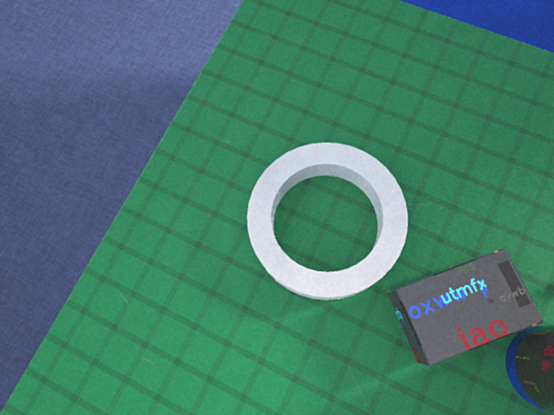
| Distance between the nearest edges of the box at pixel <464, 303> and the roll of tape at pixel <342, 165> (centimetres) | 1.1 centimetres |
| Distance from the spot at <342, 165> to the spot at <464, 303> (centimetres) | 11.8 centimetres |
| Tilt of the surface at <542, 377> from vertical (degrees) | 0 deg |
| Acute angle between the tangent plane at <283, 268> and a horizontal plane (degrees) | 0 deg |
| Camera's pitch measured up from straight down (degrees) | 16 deg |
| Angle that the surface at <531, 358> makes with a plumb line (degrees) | 0 deg |
